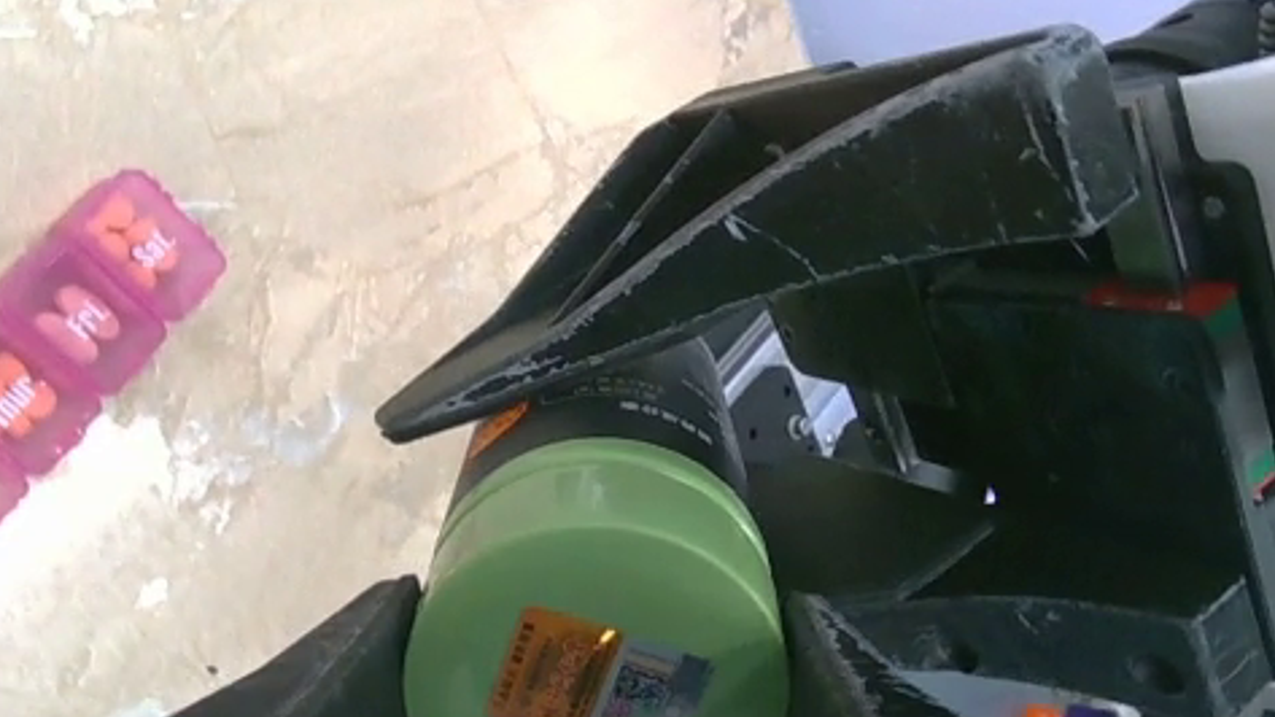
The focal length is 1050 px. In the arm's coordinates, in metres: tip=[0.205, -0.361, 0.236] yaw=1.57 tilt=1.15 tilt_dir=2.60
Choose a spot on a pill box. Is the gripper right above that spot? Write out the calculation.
Pill box: at (128, 222)
Going straight down, the gripper lands at: (13, 538)
Error right in the image ≈ 0.017 m
Error up in the image ≈ 0.089 m
Image right, in the arm's axes = (cos(yaw), sin(yaw)) = (cos(1.57), sin(1.57)) = (0.001, 1.000)
Image up, in the arm's axes = (-sin(yaw), cos(yaw)) = (-1.000, 0.001)
Move = error right * image right + error up * image up = 0.017 * (0.001, 1.000) + 0.089 * (-1.000, 0.001) = (-0.089, 0.017) m
Goal = tip + move = (0.205, -0.361) + (-0.089, 0.017) = (0.116, -0.344) m
Length of the move = sqrt((-0.089)^2 + 0.017^2) = 0.091 m
Lined up (within 0.02 m)? 0.091 >= 0.02, so no
